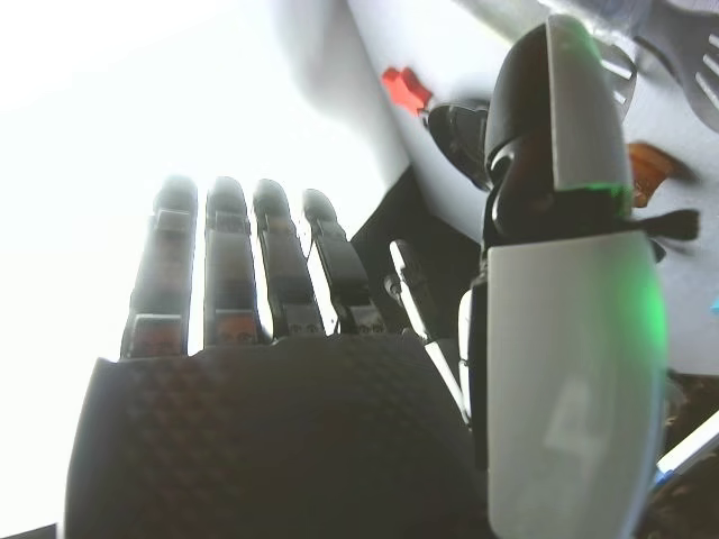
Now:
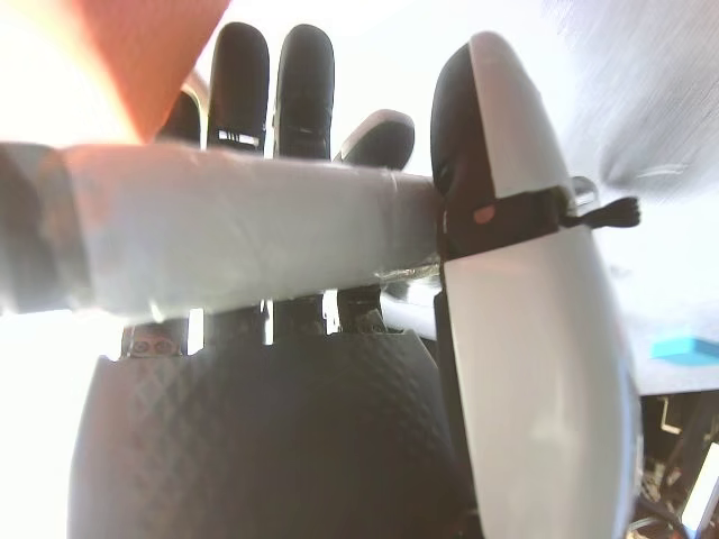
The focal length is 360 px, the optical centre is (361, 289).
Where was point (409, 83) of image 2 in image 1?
out of view
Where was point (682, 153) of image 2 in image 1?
out of view
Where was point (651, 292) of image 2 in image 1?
out of view
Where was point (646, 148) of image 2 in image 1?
out of view
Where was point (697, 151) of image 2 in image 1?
out of view
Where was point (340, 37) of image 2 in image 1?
out of view
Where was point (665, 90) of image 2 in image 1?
out of view
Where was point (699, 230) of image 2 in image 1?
out of view
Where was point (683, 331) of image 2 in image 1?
out of view
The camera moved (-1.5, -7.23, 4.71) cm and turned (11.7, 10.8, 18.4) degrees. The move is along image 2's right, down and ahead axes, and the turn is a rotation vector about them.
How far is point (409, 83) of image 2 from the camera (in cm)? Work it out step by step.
Match in image 1: out of view, so can't triangulate
Depth ≈ 16.4 cm
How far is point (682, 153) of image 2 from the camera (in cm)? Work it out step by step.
Match in image 1: out of view, so can't triangulate
Depth ≈ 14.9 cm
